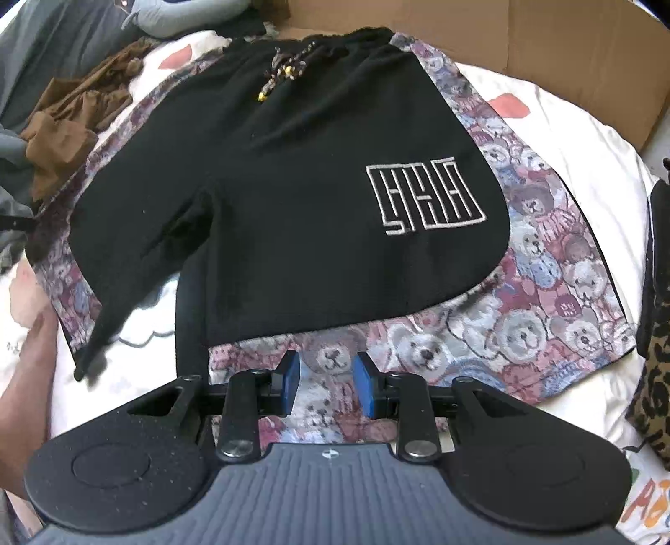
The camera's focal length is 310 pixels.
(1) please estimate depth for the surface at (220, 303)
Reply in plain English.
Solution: The surface at (220, 303) sits 21.9 centimeters from the camera.
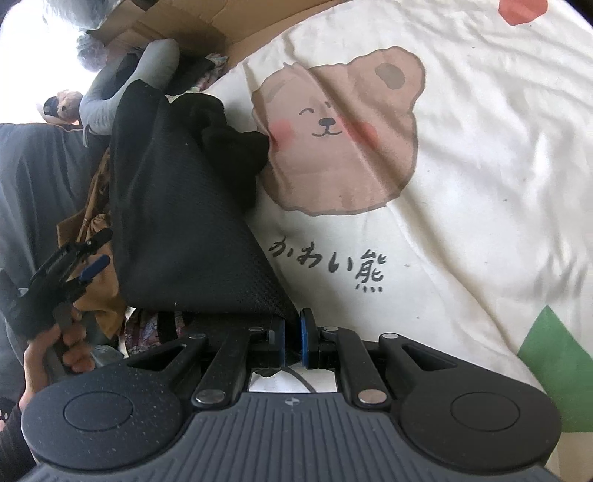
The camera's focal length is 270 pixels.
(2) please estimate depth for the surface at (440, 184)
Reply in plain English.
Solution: The surface at (440, 184) sits 14.6 centimeters from the camera.
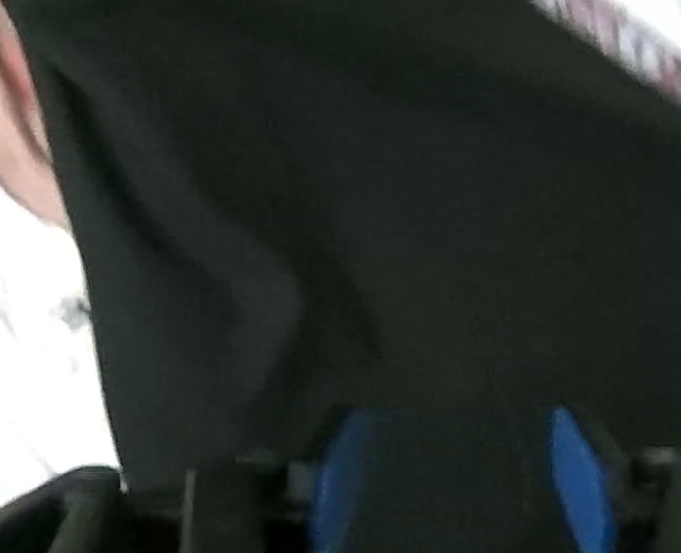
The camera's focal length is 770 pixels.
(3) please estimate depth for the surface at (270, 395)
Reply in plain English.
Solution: The surface at (270, 395) sits 31.5 centimeters from the camera.
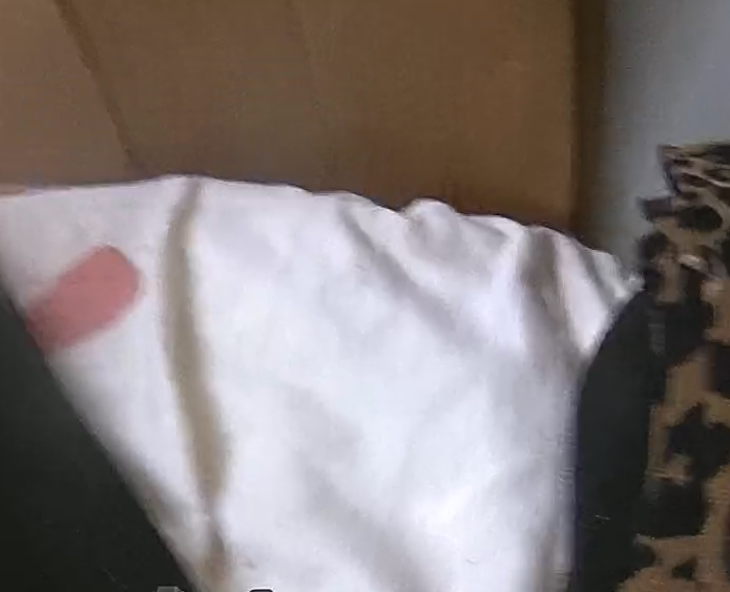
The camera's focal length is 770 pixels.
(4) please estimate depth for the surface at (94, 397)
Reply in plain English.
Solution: The surface at (94, 397) sits 27.7 centimeters from the camera.
